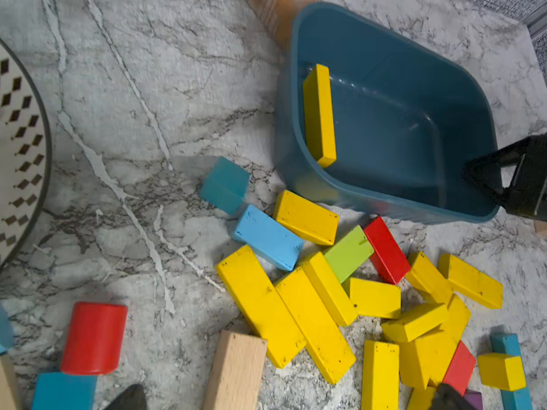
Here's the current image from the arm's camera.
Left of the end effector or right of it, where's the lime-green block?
right
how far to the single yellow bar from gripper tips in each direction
right 1.3 in, then up 2.0 in, then forward 8.5 in
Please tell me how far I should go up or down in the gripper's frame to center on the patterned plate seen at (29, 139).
up 2.0 in
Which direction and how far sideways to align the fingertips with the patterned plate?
left 5.8 in
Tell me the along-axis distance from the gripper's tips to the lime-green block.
around 6.7 in
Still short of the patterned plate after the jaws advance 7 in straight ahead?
no
